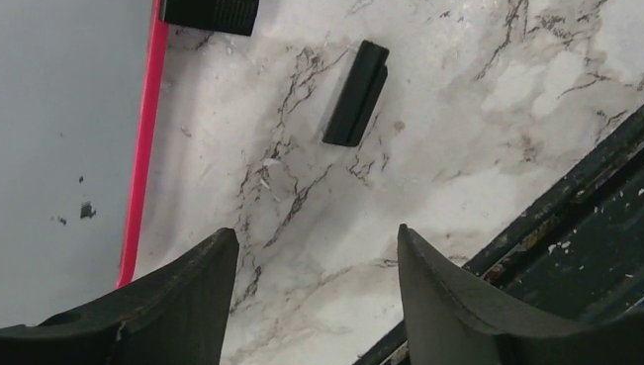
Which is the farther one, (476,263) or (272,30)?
(476,263)

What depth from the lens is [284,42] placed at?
6.24 inches

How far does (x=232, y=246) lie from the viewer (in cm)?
13.8

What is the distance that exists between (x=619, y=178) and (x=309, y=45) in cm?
14.8

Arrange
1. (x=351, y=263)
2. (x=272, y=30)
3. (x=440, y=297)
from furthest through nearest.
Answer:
1. (x=351, y=263)
2. (x=272, y=30)
3. (x=440, y=297)

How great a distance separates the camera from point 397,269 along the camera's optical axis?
0.20 metres

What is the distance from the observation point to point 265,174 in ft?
0.58

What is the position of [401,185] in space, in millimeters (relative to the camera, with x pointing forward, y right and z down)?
(181, 34, 1)

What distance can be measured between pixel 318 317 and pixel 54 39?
15.3cm

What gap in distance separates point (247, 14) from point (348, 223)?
94 mm

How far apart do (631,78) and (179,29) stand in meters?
0.18

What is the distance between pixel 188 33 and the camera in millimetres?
157

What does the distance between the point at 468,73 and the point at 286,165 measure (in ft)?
0.27

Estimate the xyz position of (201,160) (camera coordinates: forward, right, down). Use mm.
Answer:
(174, -49, -9)

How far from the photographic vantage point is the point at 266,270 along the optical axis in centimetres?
19.4

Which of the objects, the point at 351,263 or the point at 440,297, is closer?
the point at 440,297

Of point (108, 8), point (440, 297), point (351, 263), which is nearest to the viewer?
point (440, 297)

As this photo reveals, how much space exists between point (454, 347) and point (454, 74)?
0.387 feet

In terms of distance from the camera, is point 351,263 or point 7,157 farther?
point 351,263

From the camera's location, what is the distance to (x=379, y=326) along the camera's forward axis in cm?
20.7

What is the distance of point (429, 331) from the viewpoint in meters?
0.09

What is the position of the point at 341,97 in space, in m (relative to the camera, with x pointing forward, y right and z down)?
(0.163, 0.008, -0.032)

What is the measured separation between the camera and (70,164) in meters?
0.12
